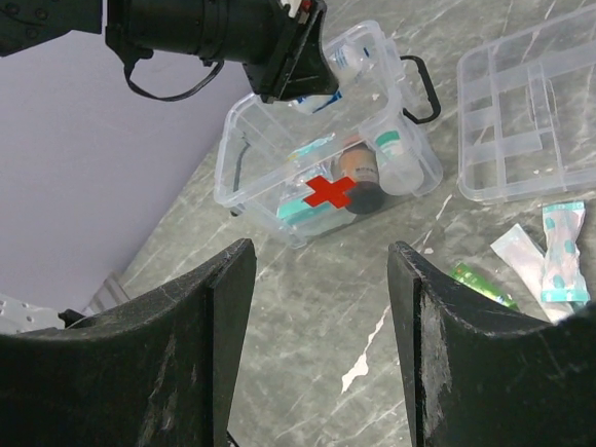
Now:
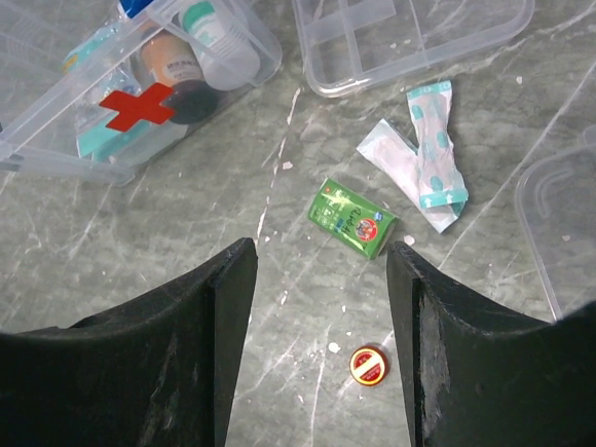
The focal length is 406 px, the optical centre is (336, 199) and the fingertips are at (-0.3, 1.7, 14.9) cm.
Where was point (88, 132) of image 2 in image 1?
[287, 203]
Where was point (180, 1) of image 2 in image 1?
[379, 125]
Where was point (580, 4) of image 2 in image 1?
out of view
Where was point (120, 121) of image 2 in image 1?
[313, 198]
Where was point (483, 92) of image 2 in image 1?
out of view
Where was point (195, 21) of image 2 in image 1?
[385, 142]
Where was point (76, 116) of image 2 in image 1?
[283, 192]
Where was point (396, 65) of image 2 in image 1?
[536, 182]
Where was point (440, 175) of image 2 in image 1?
[563, 275]
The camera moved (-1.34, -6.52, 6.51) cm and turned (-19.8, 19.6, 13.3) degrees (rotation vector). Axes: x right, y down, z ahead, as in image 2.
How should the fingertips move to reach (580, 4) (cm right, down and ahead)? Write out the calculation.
Same point in image 1: out of view, so can't triangulate
Depth ~ 26.3 cm
Right of the camera ~ 16.0 cm
Down from the camera ~ -12.8 cm
From the fingertips = (right, down, depth) - fingertips = (16.0, -12.8, 26.3) - (-0.3, 1.7, 14.9) = (16.3, -14.5, 11.4) cm
Would closing now pinch that exact spot? no
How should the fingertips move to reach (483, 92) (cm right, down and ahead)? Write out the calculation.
Same point in image 1: out of view, so can't triangulate
Depth ~ 27.7 cm
Right of the camera = (x - centre x) * depth / focal length = (483 - 336) * 27.7 / 406 = 10.0 cm
Down from the camera = (y - centre y) * depth / focal length = (92 - 199) * 27.7 / 406 = -7.3 cm
From the fingertips = (right, down, depth) - fingertips = (10.0, -7.3, 27.7) - (-0.3, 1.7, 14.9) = (10.3, -9.0, 12.8) cm
Would closing now pinch that exact spot? no
